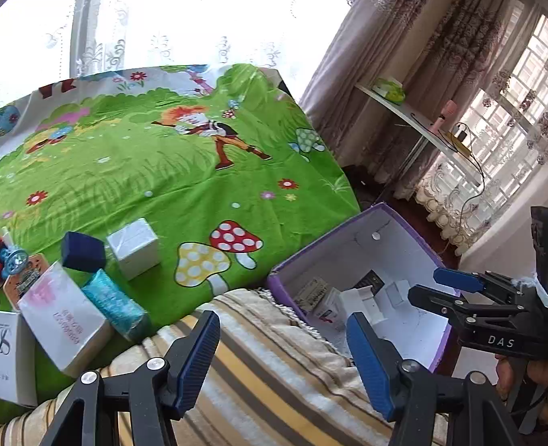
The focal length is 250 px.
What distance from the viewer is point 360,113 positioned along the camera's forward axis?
3.966 ft

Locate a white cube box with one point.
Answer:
[133,247]

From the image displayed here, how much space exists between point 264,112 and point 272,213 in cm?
27.4

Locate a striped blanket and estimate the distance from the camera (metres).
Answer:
[266, 395], 0.122 metres

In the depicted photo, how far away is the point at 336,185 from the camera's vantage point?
0.453m

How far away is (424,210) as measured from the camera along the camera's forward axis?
5.122 ft

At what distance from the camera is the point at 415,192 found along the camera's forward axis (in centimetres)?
160.8

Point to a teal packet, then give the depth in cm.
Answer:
(115,306), 17.3 cm

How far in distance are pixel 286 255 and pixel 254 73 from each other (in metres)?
0.445

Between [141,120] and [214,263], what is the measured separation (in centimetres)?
36.6

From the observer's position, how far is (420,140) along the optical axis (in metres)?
1.079

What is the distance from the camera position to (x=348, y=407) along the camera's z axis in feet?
0.388

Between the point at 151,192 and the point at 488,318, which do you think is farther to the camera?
the point at 151,192

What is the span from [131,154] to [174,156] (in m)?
0.073

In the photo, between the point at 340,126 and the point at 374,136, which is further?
the point at 374,136

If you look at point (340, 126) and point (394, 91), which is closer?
point (394, 91)

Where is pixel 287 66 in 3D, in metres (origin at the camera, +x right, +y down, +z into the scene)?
(0.047, -0.643, 0.869)

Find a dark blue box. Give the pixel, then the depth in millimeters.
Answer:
(83, 250), 187 millimeters

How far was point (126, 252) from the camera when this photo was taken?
197 millimetres

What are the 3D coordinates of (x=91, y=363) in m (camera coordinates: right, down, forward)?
(-0.159, 0.113, 0.144)

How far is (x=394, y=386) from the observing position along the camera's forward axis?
59 millimetres

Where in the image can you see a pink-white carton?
(65, 322)
